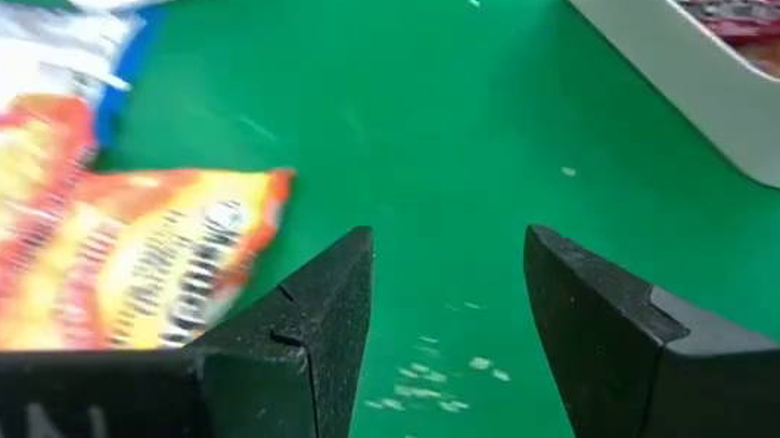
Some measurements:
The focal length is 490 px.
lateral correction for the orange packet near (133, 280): left: 126 mm
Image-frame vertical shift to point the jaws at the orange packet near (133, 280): down
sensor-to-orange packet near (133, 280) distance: 198 mm
